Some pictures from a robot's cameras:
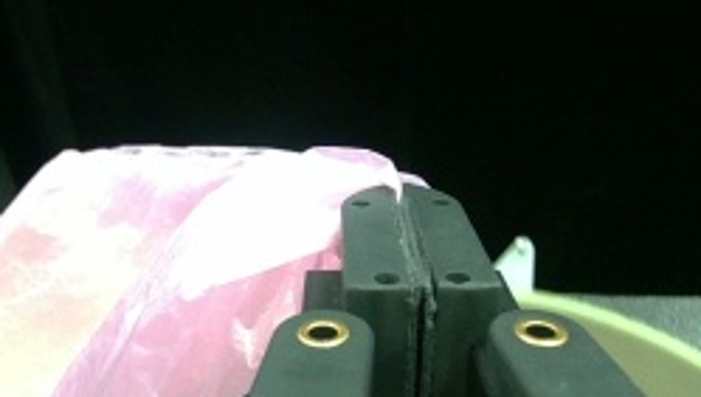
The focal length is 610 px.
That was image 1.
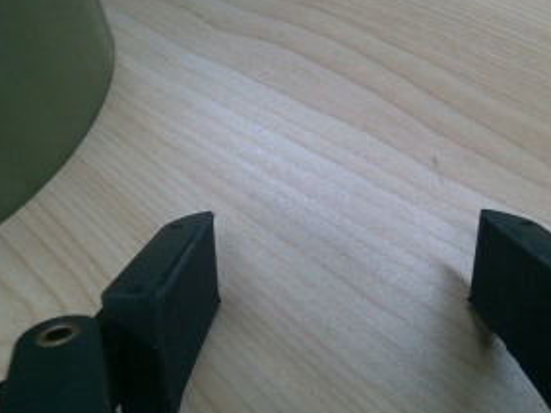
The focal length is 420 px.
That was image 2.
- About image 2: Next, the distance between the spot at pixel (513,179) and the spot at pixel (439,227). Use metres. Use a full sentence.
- The distance separating the spot at pixel (513,179) and the spot at pixel (439,227) is roughly 0.029 m.
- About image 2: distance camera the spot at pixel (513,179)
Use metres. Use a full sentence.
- Relative to the camera, the spot at pixel (513,179) sits at a depth of 0.119 m.
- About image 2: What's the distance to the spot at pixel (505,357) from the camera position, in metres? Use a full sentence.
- The spot at pixel (505,357) is at a depth of 0.094 m.
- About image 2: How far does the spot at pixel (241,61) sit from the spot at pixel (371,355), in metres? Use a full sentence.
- The estimated distance from the spot at pixel (241,61) to the spot at pixel (371,355) is 0.108 m.
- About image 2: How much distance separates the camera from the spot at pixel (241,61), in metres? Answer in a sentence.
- The distance between the camera and the spot at pixel (241,61) comes out to 0.152 m.
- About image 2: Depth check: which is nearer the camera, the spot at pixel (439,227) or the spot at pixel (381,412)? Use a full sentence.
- The spot at pixel (439,227) and the spot at pixel (381,412) differ in depth, and the closer of them is the spot at pixel (381,412).
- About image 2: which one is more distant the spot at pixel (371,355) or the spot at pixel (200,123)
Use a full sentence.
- From the camera's viewpoint, the farther of the spot at pixel (371,355) and the spot at pixel (200,123) is the spot at pixel (200,123).
